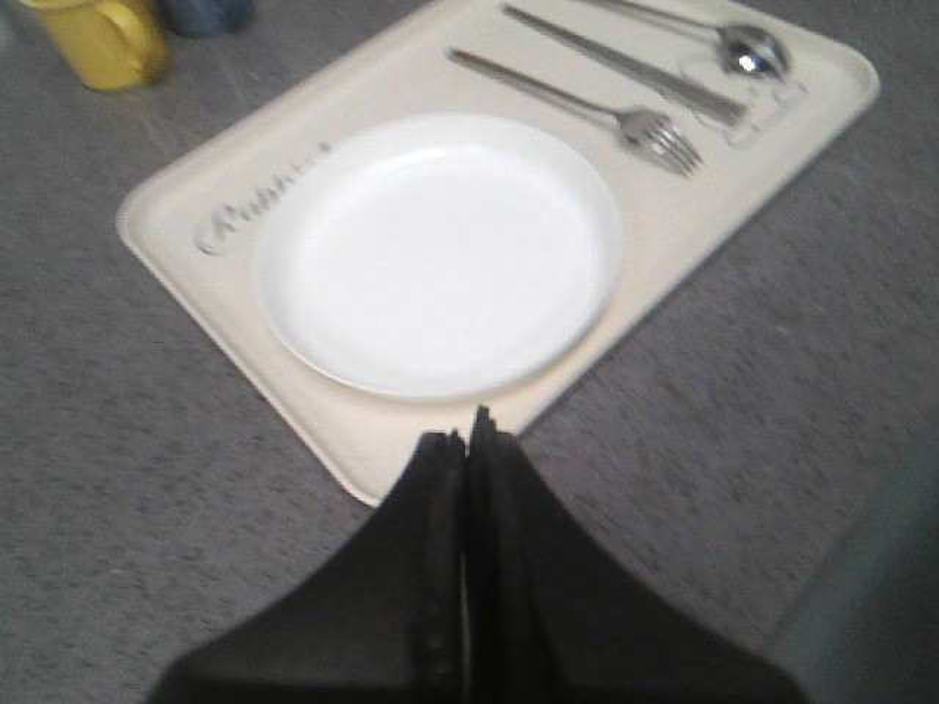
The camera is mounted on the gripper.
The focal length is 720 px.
width of the white plate located at (445,255): 18.2 centimeters
depth at the cream rectangular tray located at (187,220): 42.1 centimeters
Euclidean distance the spoon located at (748,50) to the white plate located at (445,255): 23.0 centimeters
